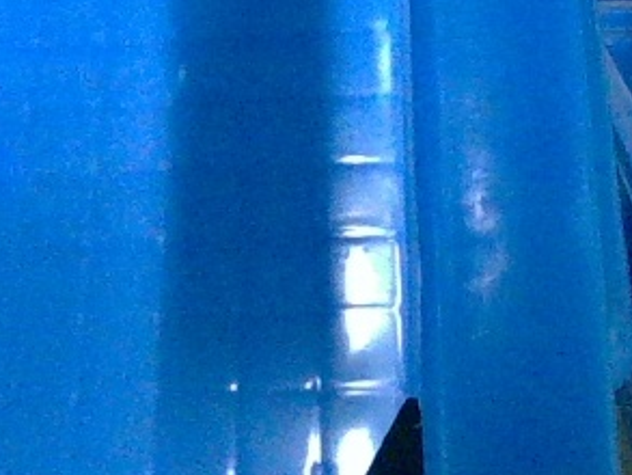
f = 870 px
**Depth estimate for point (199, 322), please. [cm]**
23.7 cm

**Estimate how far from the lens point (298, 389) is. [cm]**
22.8 cm

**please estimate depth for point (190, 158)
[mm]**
252 mm

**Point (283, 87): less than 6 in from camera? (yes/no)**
No

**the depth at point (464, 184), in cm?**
7.2 cm

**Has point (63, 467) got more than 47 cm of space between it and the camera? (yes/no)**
No

